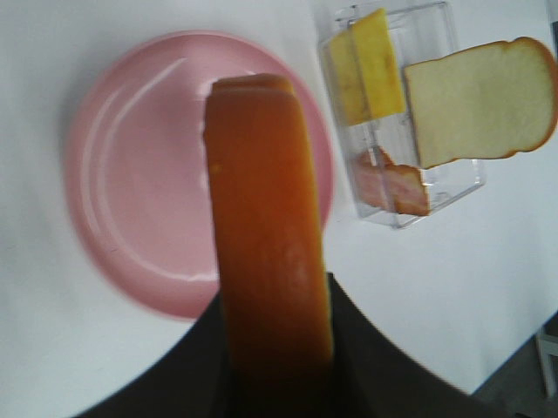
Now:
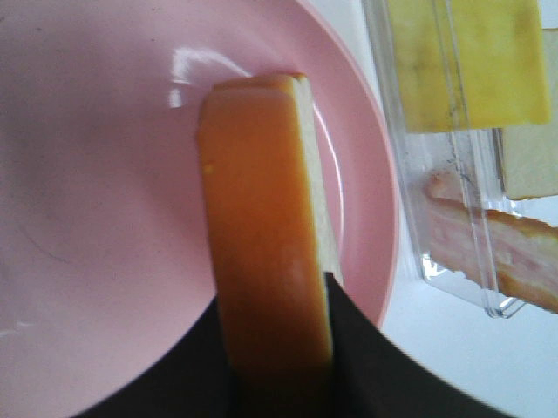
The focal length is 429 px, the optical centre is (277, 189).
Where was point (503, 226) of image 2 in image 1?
[392, 172]
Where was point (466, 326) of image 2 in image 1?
[395, 255]
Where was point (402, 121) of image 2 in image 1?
[343, 119]
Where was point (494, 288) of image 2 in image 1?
[394, 211]
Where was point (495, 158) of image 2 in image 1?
[412, 147]
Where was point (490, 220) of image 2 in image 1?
[386, 170]
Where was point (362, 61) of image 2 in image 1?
[318, 85]
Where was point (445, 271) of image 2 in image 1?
[371, 208]
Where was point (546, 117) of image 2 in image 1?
[402, 109]
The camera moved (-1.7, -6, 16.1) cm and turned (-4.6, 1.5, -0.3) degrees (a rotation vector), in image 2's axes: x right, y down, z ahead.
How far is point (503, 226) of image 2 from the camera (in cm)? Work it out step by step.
Same point in image 1: (392, 172)
Lens distortion: small
Without the rotation = (392, 172) rotated by (4.6, -1.5, 0.3) degrees = (381, 138)
Shift in x = 381 − 503 = -122 px
Pixels from centre = 381 − 277 = 104 px
Depth = (focal length × move right − pixels from centre × move ahead) / shift = (429 × (-1.7) − 104 × 16.1) / (-122) = (-729.3 − 1674.4) / (-122) = -2403.7 / (-122) = 19.7 cm
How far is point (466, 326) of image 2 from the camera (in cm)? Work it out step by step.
Same point in image 1: (395, 255)
Lens distortion: small
Without the rotation = (395, 255) rotated by (4.6, -1.5, 0.3) degrees = (382, 220)
Shift in y = 220 − 326 = -106 px
Pixels from centre = 220 − 189 = 31 px
Depth = (focal length × move down − pixels from centre × move ahead) / shift = (429 × (-6) − 31 × 16.1) / (-106) = (-2574 − 499.1) / (-106) = -3073.1 / (-106) = 29.0 cm
